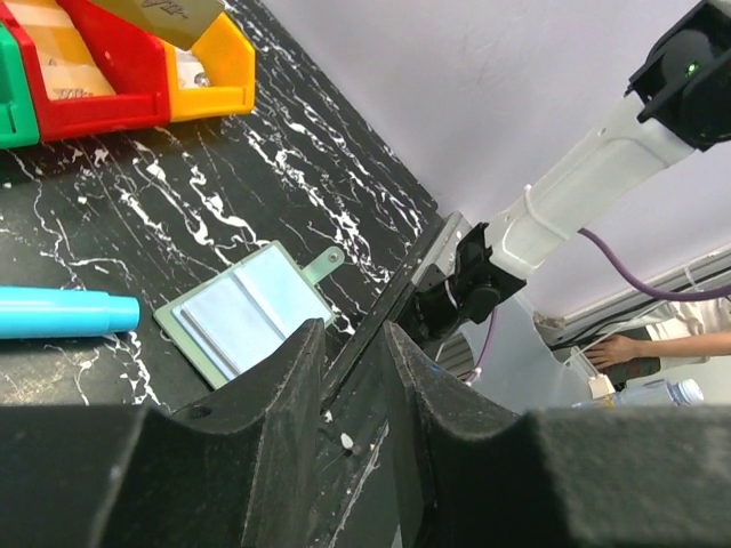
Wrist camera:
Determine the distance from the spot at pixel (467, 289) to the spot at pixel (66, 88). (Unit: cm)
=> That's roughly 43.9 centimeters.
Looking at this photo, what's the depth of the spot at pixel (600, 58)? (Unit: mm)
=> Depth: 602 millimeters.
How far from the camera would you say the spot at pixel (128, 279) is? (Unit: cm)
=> The spot at pixel (128, 279) sits about 35.5 centimeters away.
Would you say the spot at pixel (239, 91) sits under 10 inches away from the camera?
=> No.
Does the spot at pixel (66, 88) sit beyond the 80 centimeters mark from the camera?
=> No.
